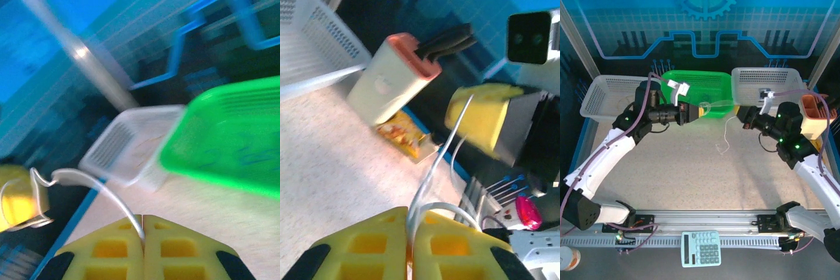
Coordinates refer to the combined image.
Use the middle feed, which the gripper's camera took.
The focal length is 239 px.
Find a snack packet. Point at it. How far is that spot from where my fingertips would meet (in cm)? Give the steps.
Where the fingertips would meet: at (409, 220), depth ≈ 9.3 cm
Snack packet: at (406, 140), depth ≈ 61.2 cm
Ahead = object depth - fingertip depth = 61.2 - 9.3 = 51.9 cm
Right of the fingertips ≈ 0.0 cm
Down from the fingertips ≈ -1.7 cm
Straight-line distance = √(ahead² + right² + down²) = √(51.9² + 0.0² + (-1.7)²) = 51.9 cm
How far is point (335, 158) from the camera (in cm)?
50.0
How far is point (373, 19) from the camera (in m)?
0.731
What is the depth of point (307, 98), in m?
0.543
